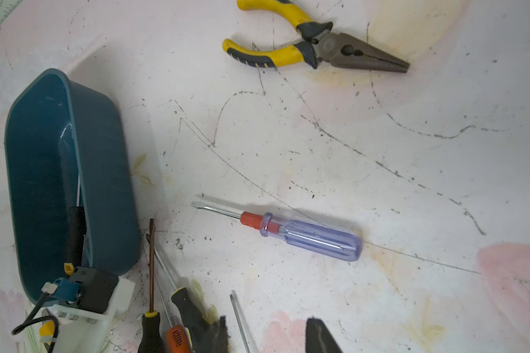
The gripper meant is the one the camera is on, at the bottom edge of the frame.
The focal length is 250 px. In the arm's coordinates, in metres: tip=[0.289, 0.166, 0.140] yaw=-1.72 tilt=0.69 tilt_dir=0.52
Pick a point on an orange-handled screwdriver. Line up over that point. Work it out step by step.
Orange-handled screwdriver: at (178, 343)
Spot straight below the gripper: (334, 265)
Error right in the image ~ -0.163 m
Error up in the image ~ -0.092 m
Image right, in the arm's axes = (cos(yaw), sin(yaw)) = (cos(-1.72), sin(-1.72)) = (-0.149, -0.989)
Image up, in the arm's axes = (-sin(yaw), cos(yaw)) = (0.989, -0.149)
Move = error right * image right + error up * image up = -0.163 * (-0.149, -0.989) + (-0.092) * (0.989, -0.149) = (-0.067, 0.175) m
Target = tip + move = (0.289, 0.166) + (-0.067, 0.175) = (0.222, 0.341) m
Length of the move = sqrt((-0.067)**2 + 0.175**2) = 0.187 m
Lined up already (within 0.02 m)? 0.187 >= 0.02, so no
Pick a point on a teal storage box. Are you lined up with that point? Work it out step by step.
Teal storage box: at (62, 136)
Spot straight below the gripper: (334, 265)
Error right in the image ~ -0.399 m
Error up in the image ~ 0.139 m
Image right, in the arm's axes = (cos(yaw), sin(yaw)) = (cos(-1.72), sin(-1.72)) = (-0.149, -0.989)
Image up, in the arm's axes = (-sin(yaw), cos(yaw)) = (0.989, -0.149)
Move = error right * image right + error up * image up = -0.399 * (-0.149, -0.989) + 0.139 * (0.989, -0.149) = (0.197, 0.374) m
Target = tip + move = (0.289, 0.166) + (0.197, 0.374) = (0.486, 0.540) m
Length of the move = sqrt(0.197**2 + 0.374**2) = 0.423 m
Lined up (within 0.02 m)? 0.423 >= 0.02, so no
